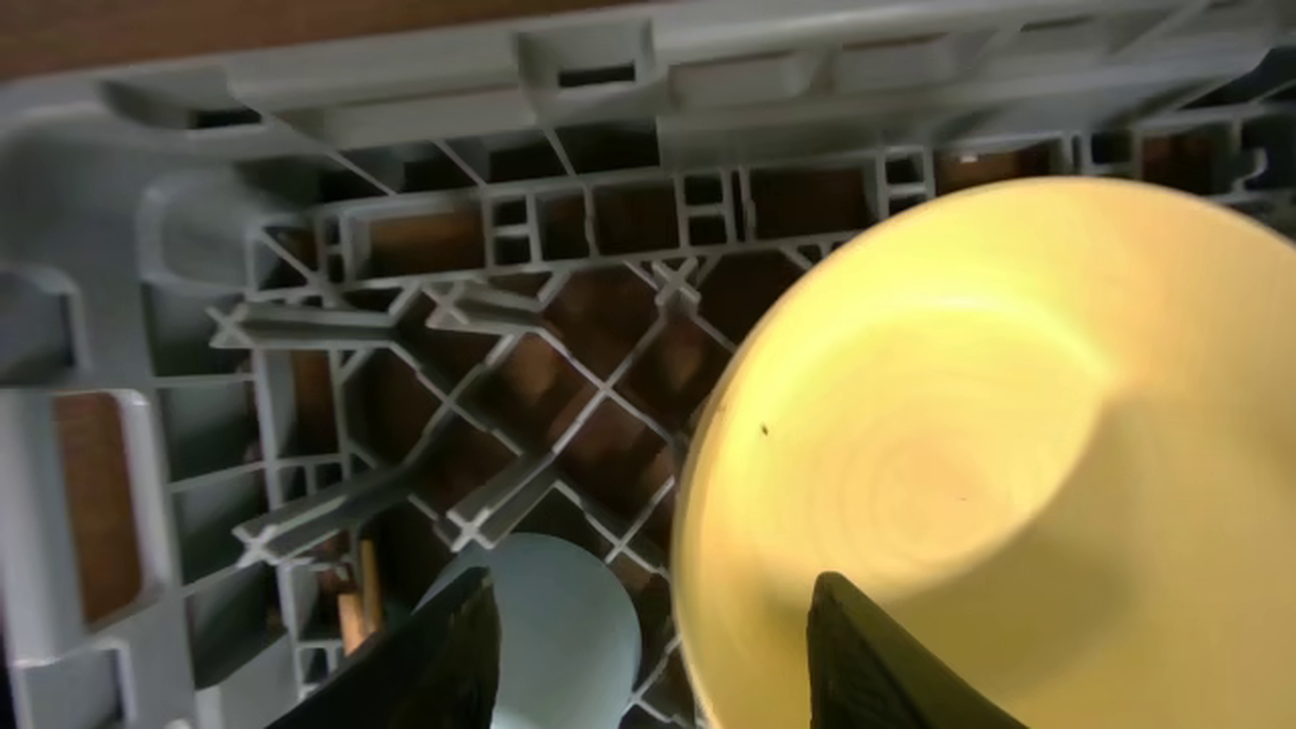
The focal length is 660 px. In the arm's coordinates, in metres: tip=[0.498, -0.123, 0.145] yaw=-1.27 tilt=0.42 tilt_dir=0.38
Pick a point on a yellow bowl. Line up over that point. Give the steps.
Yellow bowl: at (942, 495)
Going straight down, the gripper lands at: (658, 457)
Error right in the image ≈ 0.066 m
Error up in the image ≈ 0.005 m, ignoring height (the point only appears below the landing spot because of the viewpoint)
Image right, in the arm's axes = (cos(yaw), sin(yaw)) = (cos(-1.27), sin(-1.27)) = (0.296, -0.955)
Image up, in the arm's axes = (-sin(yaw), cos(yaw)) = (0.955, 0.296)
Move = error right · image right + error up · image up = 0.066 · (0.296, -0.955) + 0.005 · (0.955, 0.296) = (0.024, -0.062) m
Target = tip + move = (0.498, -0.123) + (0.024, -0.062) = (0.522, -0.185) m
Length of the move = √(0.024² + (-0.062)²) = 0.066 m
Lined up before moving (within 0.02 m)? 0.066 ≥ 0.02, so no
